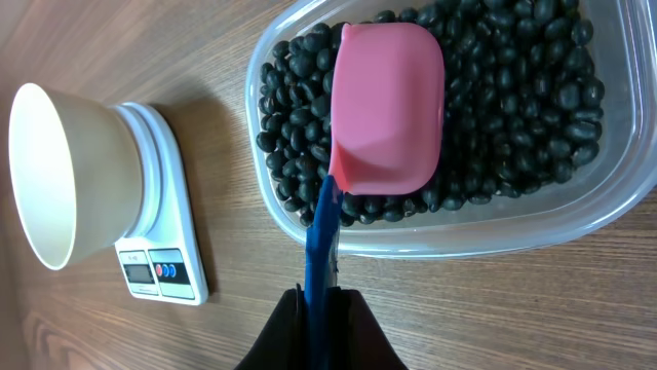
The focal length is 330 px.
the pink scoop width, estimated: 4.1 cm.
closest between the pink scoop and the scale: The pink scoop.
the pink scoop tip-to-tip length: 6.4 cm.
